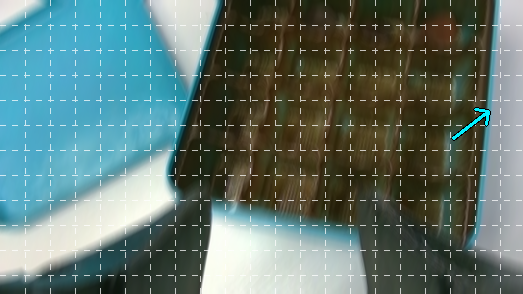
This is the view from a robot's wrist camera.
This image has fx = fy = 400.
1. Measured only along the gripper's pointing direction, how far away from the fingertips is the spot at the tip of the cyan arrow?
approx. 3.0 inches
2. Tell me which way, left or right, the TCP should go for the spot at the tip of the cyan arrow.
right
